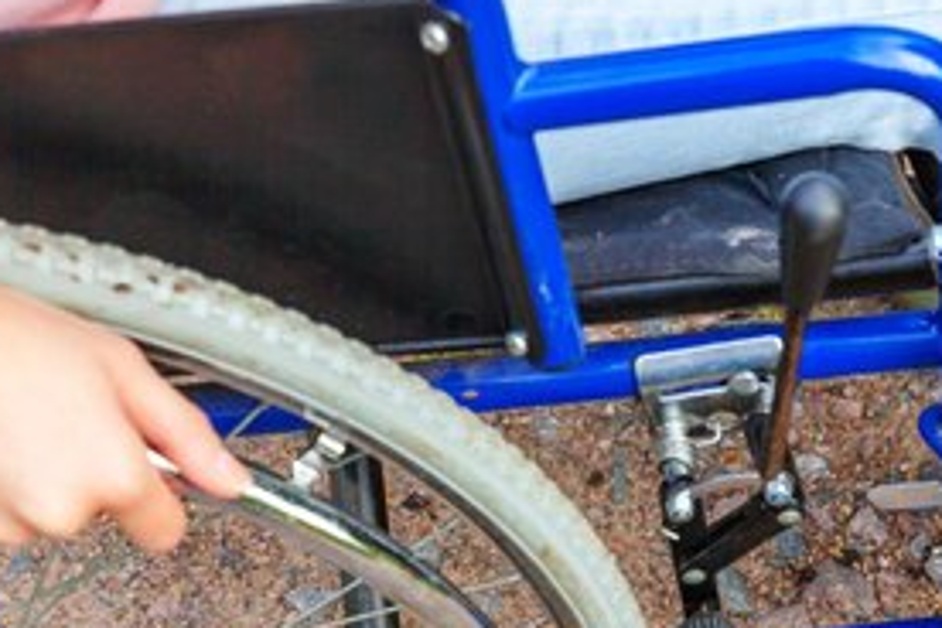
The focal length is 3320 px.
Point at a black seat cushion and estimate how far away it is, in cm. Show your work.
Location: (738, 237)
Edges: (568, 257), (926, 213)
Size in the image = √((926 − 568)² + (257 − 213)²) = 361 px
Real size ≈ 16.5 cm
Distance from the camera = focal length × real size / size in the image = 3320 × 16.5 / 361 = 151.7 cm
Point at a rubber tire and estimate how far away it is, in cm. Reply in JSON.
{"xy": [421, 438], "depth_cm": 137.0}
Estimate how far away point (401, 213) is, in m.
1.394
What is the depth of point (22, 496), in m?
1.297
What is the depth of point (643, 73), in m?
1.334
